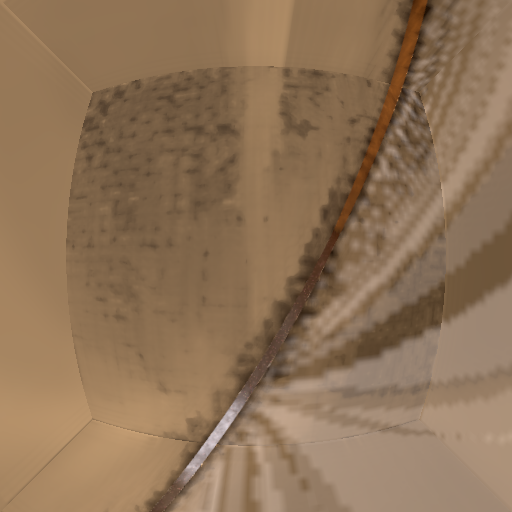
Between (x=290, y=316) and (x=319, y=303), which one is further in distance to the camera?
(x=290, y=316)

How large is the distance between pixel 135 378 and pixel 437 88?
291 mm

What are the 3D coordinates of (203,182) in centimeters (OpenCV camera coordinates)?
(-1.8, -2.5, 7.7)

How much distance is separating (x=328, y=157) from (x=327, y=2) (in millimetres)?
197

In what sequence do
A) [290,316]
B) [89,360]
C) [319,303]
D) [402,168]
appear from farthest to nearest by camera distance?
[290,316], [319,303], [402,168], [89,360]

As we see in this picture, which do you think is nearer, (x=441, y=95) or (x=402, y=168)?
(x=441, y=95)

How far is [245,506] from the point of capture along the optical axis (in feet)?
0.245

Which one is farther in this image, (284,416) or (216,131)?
(284,416)

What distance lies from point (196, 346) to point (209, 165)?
12.5 centimetres

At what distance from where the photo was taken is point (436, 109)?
11.9cm

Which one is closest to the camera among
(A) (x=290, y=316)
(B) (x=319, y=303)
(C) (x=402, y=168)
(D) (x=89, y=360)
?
(D) (x=89, y=360)

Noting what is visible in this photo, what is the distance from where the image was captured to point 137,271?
0.068 m

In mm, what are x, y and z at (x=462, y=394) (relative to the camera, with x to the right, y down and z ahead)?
(35, 23, 25)

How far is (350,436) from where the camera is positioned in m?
0.053

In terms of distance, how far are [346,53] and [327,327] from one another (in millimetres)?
242

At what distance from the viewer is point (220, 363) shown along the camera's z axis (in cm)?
27.1

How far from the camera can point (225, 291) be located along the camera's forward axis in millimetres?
156

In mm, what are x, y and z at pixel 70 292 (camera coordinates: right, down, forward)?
(-45, 9, 46)

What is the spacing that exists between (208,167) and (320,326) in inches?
9.42

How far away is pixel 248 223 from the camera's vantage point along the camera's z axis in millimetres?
135

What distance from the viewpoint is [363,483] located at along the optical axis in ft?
0.104

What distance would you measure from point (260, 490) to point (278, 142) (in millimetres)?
177

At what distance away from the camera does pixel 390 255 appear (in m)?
0.123
